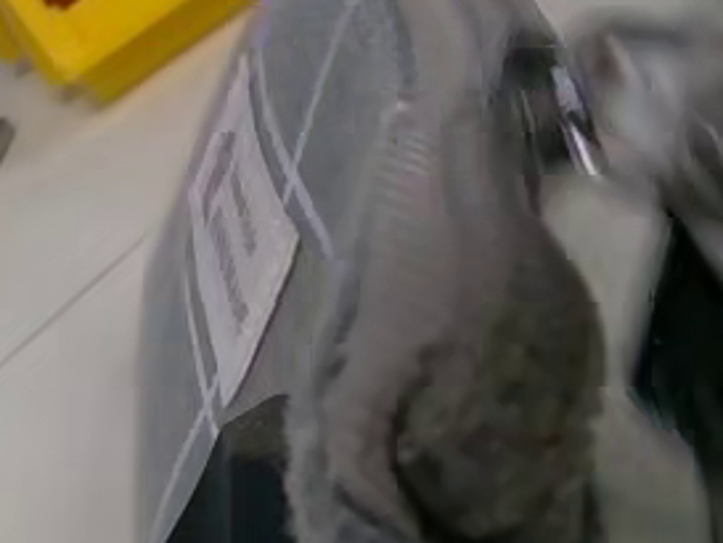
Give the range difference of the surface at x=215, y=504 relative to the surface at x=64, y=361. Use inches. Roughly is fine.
-8 inches

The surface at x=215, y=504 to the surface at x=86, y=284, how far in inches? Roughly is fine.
10 inches

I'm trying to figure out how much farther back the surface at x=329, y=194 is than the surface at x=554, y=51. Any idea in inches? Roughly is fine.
1 inch

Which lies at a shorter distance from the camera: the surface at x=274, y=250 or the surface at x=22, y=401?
the surface at x=274, y=250

